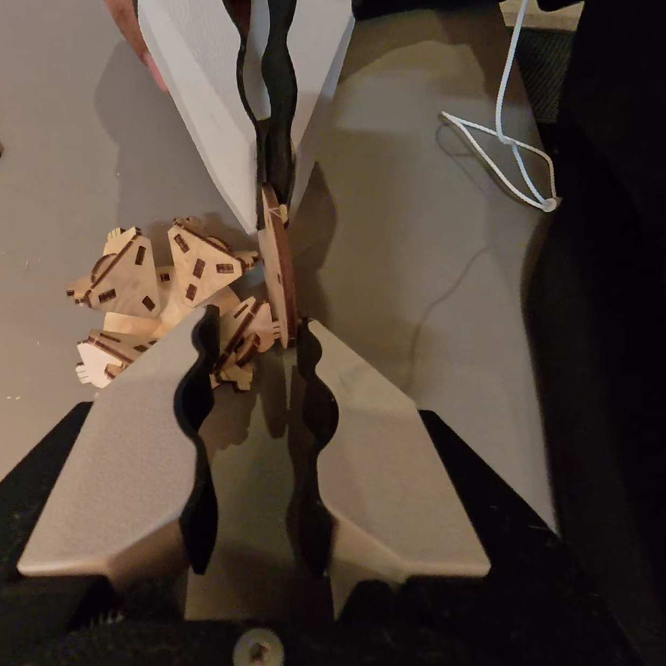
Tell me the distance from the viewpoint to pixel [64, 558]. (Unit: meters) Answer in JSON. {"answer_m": 0.056}
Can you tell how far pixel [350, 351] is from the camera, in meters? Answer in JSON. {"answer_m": 0.115}
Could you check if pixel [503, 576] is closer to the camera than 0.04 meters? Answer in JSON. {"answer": false}
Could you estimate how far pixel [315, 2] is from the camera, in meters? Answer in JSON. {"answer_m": 0.129}
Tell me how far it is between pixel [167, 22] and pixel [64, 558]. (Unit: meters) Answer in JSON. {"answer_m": 0.125}
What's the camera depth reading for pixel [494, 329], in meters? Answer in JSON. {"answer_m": 0.195}
